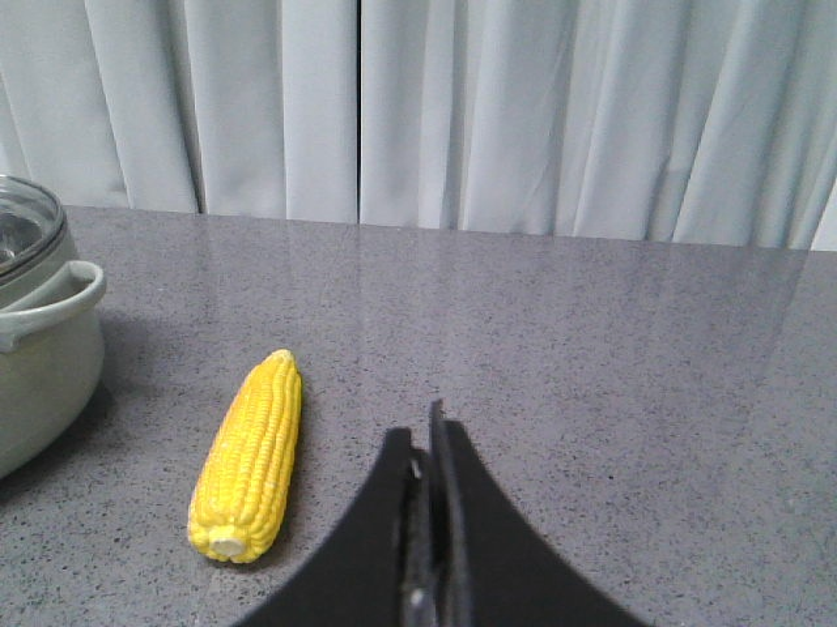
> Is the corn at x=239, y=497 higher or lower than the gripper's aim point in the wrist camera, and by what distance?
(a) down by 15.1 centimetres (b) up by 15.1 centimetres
a
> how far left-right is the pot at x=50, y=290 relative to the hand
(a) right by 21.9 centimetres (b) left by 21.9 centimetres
b
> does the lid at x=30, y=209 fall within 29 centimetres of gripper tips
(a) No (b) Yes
a
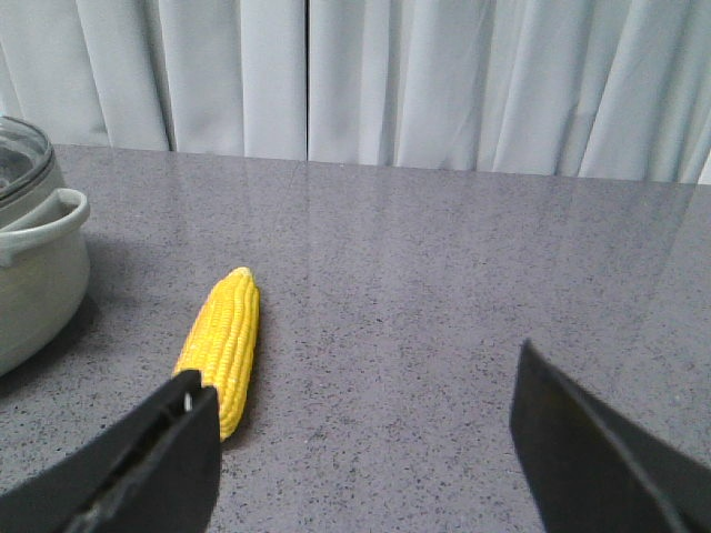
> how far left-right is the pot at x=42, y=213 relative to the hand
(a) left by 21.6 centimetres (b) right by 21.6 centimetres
a
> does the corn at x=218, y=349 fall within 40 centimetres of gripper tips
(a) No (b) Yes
b
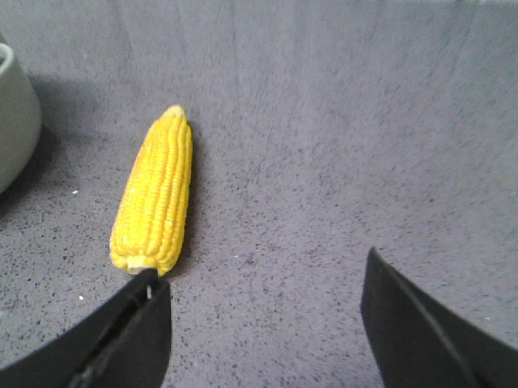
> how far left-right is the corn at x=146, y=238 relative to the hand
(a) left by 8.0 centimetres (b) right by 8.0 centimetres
a
